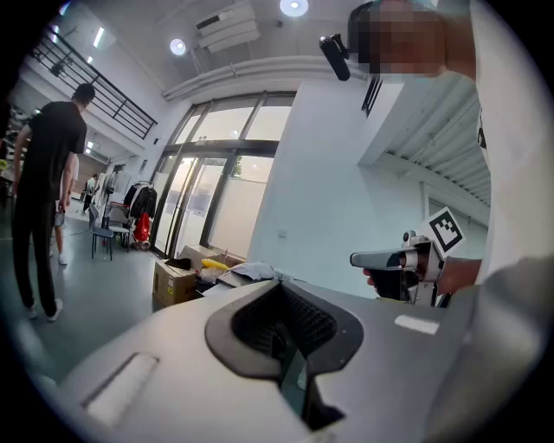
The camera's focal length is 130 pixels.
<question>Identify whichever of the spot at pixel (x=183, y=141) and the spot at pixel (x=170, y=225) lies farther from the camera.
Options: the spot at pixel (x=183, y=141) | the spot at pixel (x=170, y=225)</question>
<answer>the spot at pixel (x=183, y=141)</answer>
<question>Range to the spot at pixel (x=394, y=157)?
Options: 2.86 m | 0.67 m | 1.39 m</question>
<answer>1.39 m</answer>
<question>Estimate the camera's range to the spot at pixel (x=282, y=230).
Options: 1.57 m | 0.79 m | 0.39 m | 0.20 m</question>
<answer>1.57 m</answer>
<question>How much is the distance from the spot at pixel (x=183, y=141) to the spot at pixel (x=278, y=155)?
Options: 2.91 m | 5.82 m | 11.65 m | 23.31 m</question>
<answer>2.91 m</answer>
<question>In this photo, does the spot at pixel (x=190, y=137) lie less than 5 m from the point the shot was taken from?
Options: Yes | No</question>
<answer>Yes</answer>
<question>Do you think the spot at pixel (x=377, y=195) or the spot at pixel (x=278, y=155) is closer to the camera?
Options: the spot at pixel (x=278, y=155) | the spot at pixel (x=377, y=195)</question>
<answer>the spot at pixel (x=377, y=195)</answer>
